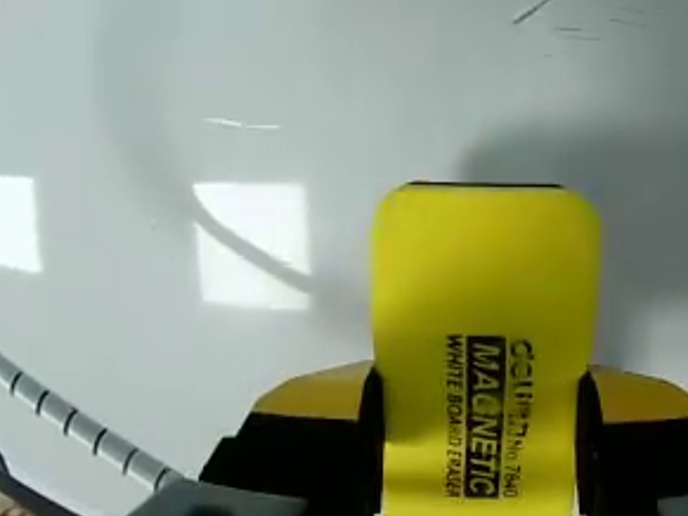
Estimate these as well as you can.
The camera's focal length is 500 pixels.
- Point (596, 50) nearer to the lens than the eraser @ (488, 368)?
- no
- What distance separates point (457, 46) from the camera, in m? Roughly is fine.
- Roughly 0.14m.
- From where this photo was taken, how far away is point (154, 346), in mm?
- The depth is 204mm.
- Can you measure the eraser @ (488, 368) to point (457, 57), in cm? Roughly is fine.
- Roughly 10cm in a straight line.
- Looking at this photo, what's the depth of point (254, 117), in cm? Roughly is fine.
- Depth: 17cm.
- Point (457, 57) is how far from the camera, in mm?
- Point (457, 57) sits about 145mm away.
